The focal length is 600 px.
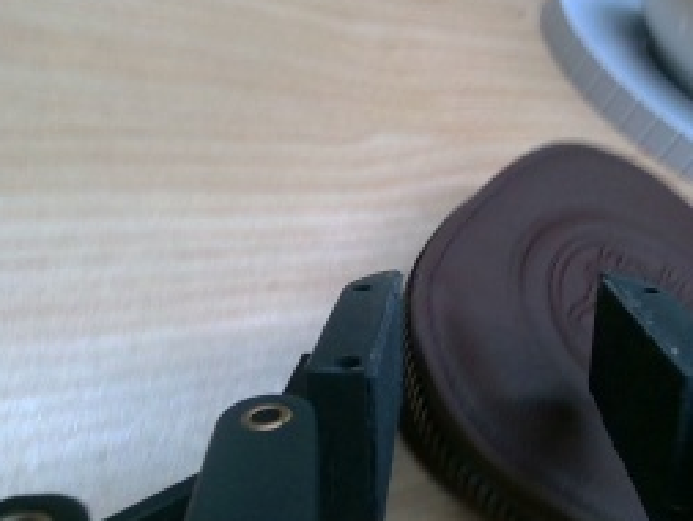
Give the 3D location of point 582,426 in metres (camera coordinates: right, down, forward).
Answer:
(0.042, 0.030, 0.101)

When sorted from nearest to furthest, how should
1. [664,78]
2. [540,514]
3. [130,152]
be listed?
[540,514]
[130,152]
[664,78]

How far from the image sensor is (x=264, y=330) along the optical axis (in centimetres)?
12.8

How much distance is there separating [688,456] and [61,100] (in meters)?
0.15

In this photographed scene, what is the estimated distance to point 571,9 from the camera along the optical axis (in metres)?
0.25

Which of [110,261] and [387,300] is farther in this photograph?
[110,261]

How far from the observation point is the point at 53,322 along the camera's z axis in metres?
0.12

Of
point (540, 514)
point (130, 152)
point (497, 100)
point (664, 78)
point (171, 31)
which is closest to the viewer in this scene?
point (540, 514)

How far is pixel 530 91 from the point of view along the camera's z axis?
0.23m

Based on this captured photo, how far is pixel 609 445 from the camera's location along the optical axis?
9.7 centimetres

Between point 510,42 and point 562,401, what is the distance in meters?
0.19

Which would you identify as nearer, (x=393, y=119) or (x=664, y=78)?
(x=393, y=119)

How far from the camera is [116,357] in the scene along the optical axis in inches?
4.60

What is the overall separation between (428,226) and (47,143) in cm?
9.1

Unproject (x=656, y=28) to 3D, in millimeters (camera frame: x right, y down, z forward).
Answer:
(129, -97, 235)

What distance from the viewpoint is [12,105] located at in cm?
14.9

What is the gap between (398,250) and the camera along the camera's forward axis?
153 mm

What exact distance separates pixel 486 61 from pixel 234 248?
0.459 ft

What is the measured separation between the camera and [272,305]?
0.13 metres

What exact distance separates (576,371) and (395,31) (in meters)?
0.16

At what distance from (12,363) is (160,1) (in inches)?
4.85

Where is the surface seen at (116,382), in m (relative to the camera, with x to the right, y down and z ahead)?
(-0.041, 0.022, 0.114)

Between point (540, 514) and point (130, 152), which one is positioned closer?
point (540, 514)
